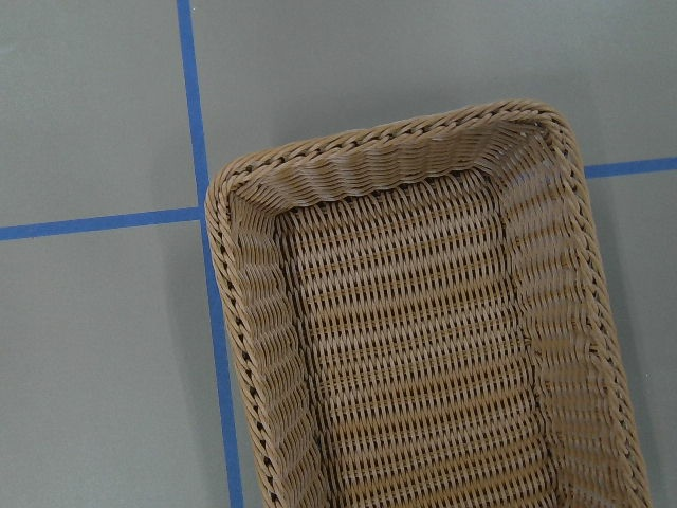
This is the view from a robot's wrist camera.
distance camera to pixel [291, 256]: 374 millimetres
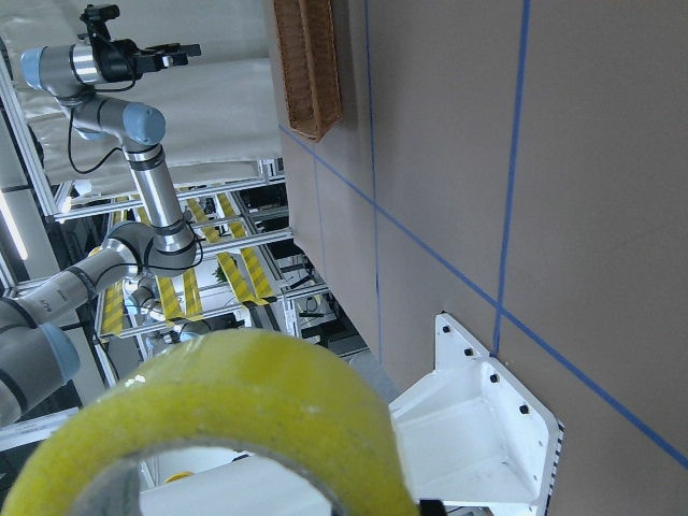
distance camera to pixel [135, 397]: 112 millimetres
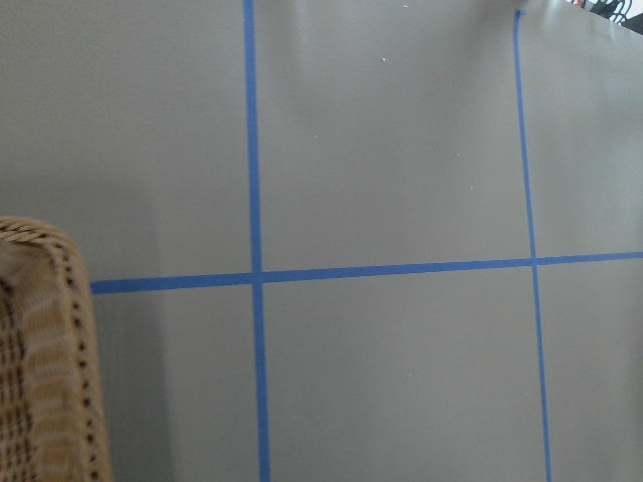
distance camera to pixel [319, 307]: 445 millimetres
